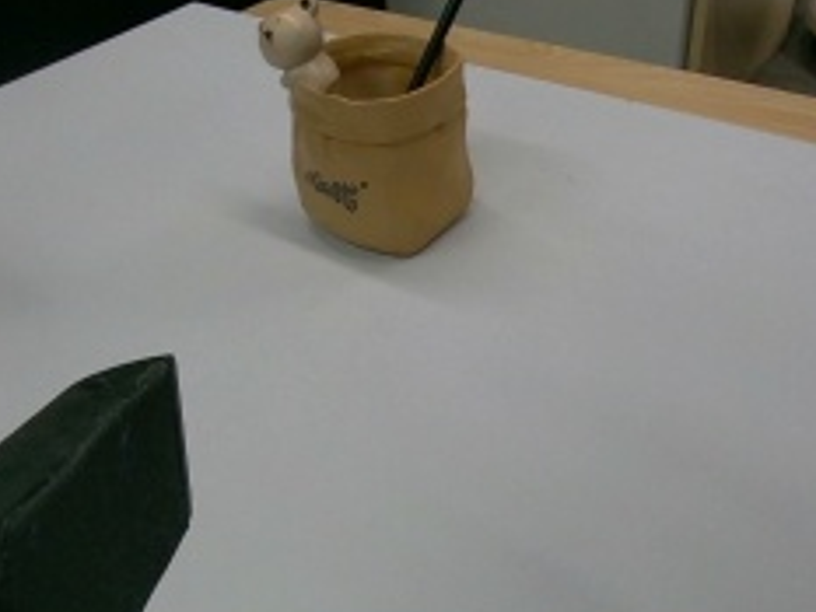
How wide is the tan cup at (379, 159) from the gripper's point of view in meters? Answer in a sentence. It's about 0.075 m across.
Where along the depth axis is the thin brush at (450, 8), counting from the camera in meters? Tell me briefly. About 0.332 m.
